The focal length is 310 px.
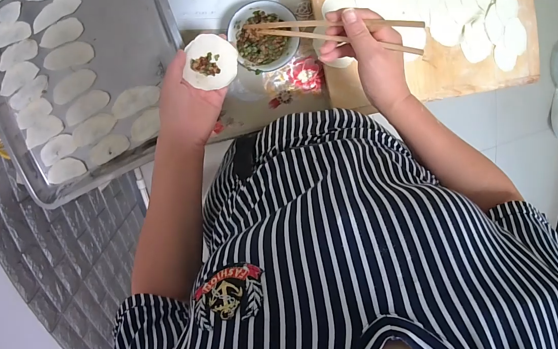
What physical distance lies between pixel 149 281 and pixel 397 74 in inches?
14.92

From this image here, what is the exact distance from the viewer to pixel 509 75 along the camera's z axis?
20.48 inches

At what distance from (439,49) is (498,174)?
28.6 centimetres

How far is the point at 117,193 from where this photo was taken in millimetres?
1135

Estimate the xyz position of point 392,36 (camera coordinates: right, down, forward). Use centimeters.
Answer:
(13.0, -15.7, 31.6)

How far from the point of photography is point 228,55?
40.4 centimetres

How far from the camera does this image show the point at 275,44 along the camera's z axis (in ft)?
1.598

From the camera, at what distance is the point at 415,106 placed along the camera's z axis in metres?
0.341

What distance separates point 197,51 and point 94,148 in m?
0.287

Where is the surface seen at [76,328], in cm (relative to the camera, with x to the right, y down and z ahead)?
(-57.1, 44.5, 66.1)

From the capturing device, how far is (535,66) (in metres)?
0.512

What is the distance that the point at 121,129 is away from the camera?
51.8 cm

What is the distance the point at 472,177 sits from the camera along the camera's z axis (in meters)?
0.316

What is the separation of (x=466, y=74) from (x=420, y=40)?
0.133m

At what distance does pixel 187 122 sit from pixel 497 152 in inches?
68.34

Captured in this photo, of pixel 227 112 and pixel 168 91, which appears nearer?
pixel 168 91

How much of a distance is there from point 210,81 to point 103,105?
0.235 metres

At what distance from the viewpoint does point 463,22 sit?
465mm

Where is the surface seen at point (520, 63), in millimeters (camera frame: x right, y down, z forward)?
(540, -236, 510)
